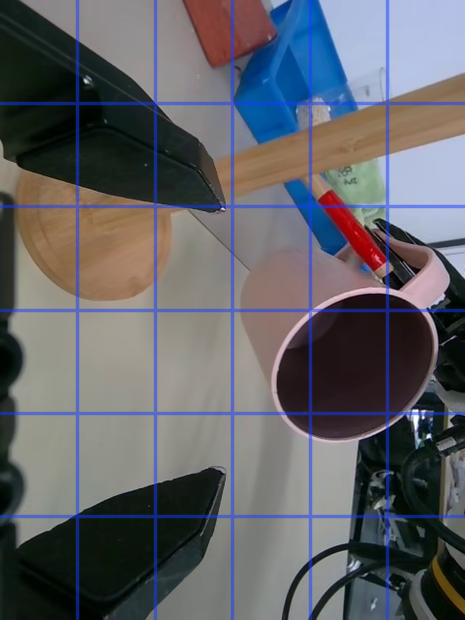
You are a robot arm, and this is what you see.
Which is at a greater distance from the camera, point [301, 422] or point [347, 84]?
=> Point [347, 84]
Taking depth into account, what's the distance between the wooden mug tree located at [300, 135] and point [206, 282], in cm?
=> 21.7 centimetres
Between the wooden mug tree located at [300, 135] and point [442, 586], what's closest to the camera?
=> The wooden mug tree located at [300, 135]
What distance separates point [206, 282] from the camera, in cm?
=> 38.6 centimetres
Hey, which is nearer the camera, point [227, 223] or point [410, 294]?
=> Point [410, 294]
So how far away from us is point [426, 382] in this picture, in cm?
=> 18.7 centimetres
